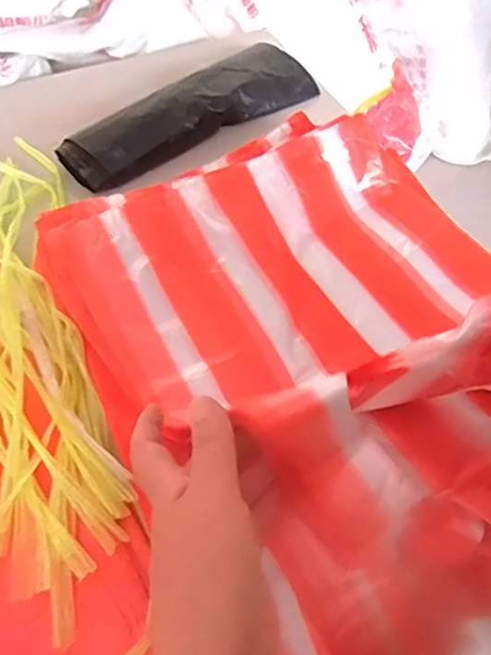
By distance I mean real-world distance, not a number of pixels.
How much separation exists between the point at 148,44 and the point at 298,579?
0.828 m

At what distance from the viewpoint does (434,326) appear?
46.1cm

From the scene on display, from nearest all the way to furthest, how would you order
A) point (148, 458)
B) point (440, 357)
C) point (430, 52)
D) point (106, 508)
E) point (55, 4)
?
point (148, 458) → point (440, 357) → point (106, 508) → point (55, 4) → point (430, 52)

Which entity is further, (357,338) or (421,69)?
(421,69)

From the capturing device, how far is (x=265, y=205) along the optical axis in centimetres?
51.4

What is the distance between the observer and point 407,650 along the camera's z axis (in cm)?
35.7

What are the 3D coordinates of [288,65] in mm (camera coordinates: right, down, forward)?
(59, -359, 778)

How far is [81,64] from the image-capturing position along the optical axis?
87.3 cm

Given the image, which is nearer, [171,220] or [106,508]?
[106,508]

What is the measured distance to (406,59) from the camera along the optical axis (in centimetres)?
120.0

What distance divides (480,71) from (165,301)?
115.3 centimetres

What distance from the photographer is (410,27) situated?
1140 millimetres

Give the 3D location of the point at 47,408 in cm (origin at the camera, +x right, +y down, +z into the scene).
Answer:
(-16.2, 6.6, 46.6)

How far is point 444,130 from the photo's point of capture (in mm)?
1321

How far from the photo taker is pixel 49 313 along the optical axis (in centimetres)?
52.6

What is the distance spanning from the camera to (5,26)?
0.842 metres

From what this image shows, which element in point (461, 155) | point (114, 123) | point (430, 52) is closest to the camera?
point (114, 123)

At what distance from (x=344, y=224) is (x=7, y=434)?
1.116 ft

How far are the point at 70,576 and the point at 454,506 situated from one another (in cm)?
26.7

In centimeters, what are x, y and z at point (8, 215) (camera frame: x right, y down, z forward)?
(-25.9, -12.3, 63.3)

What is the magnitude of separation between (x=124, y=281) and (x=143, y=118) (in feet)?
1.001

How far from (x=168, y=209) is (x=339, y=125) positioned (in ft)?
0.620

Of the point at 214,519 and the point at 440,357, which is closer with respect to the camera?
the point at 214,519
